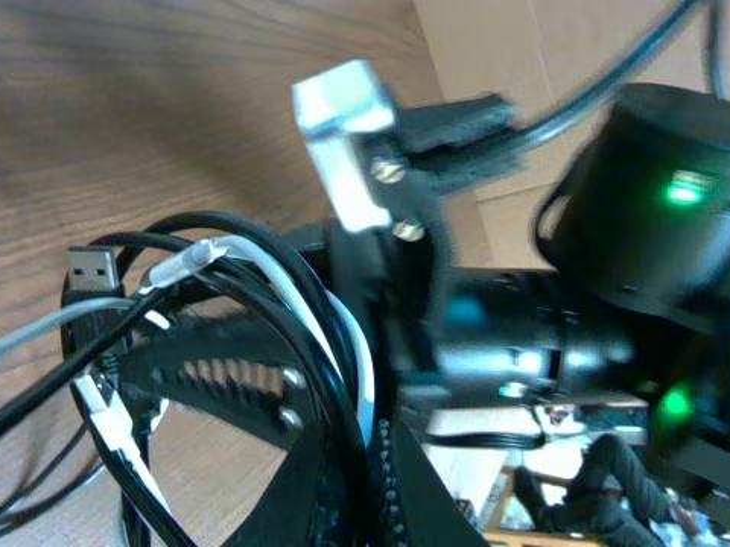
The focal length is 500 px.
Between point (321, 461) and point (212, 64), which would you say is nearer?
point (321, 461)

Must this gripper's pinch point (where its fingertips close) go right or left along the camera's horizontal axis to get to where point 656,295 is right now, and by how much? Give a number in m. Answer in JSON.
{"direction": "right", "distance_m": 0.095}

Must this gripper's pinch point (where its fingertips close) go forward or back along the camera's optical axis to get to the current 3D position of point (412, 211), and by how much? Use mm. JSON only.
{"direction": "forward", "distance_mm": 44}

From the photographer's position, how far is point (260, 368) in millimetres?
165

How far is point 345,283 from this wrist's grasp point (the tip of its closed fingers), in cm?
7.2

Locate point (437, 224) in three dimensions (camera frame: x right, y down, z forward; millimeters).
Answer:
(21, -14, 142)

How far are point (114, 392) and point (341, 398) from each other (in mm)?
120

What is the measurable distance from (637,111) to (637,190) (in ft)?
0.077

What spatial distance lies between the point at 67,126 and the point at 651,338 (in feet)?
1.179

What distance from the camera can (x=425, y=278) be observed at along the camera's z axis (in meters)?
0.154

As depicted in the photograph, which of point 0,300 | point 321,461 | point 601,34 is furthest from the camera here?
point 601,34

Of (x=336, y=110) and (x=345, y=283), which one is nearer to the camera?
(x=336, y=110)

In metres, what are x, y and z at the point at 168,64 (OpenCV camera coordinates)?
(-0.162, -0.171, 0.401)

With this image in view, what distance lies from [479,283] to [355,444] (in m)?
0.106

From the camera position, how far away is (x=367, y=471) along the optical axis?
0.087 meters

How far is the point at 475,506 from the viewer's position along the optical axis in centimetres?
69.2

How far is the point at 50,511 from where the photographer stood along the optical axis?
0.930 feet

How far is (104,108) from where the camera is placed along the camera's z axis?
35.1 cm

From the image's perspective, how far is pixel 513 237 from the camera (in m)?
0.854

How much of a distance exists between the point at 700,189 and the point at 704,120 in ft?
0.083

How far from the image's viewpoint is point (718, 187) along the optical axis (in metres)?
0.136

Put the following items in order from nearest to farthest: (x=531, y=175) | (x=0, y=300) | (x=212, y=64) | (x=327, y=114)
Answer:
1. (x=327, y=114)
2. (x=0, y=300)
3. (x=212, y=64)
4. (x=531, y=175)

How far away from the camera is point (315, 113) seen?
132 mm

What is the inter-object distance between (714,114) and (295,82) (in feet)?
1.465

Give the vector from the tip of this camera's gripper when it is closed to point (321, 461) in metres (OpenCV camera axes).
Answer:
(-0.004, -0.005, -0.019)

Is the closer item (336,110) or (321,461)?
(321,461)

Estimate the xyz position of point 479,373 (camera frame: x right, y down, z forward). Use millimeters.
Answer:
(39, 34, 171)
